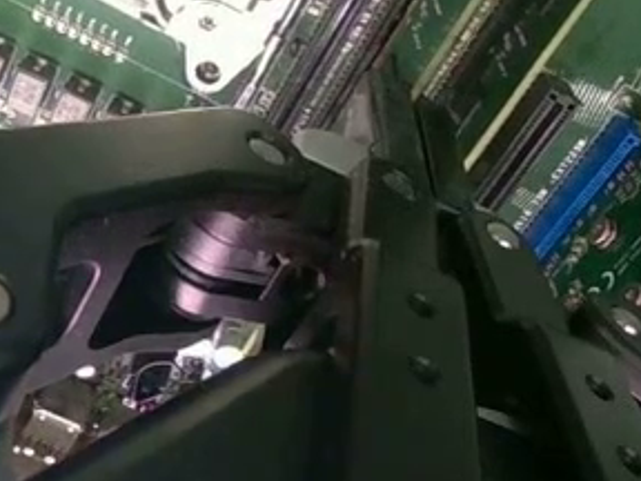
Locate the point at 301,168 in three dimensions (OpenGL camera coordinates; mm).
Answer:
(-3, 10, -122)

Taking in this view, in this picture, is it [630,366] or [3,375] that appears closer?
[3,375]

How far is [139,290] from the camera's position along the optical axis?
0.361ft

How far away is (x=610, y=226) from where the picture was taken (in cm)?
18.1

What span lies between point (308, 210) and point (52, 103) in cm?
9.9

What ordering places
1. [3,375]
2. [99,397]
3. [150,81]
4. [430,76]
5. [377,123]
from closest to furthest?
[3,375] < [377,123] < [430,76] < [150,81] < [99,397]

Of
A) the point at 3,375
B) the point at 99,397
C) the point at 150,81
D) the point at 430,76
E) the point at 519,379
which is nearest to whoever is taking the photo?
the point at 3,375

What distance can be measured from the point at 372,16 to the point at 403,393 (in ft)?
0.384

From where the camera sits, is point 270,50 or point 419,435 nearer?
point 419,435

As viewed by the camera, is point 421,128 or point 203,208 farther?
point 421,128

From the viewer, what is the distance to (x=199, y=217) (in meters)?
0.111

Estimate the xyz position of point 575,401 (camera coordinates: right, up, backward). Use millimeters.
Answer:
(27, -17, -93)

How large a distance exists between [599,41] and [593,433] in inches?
4.65

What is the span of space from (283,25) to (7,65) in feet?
0.203

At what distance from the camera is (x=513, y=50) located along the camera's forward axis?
0.167 m

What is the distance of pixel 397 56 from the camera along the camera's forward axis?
0.179 meters

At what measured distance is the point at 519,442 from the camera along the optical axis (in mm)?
96

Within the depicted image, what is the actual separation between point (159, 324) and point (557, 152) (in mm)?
121

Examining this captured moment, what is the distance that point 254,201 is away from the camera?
0.113 m

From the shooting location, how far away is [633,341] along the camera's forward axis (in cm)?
12.0

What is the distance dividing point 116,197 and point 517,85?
0.296ft

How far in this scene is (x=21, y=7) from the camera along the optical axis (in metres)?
0.186

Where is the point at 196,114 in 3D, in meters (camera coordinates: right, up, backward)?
(-0.016, 0.017, -0.116)
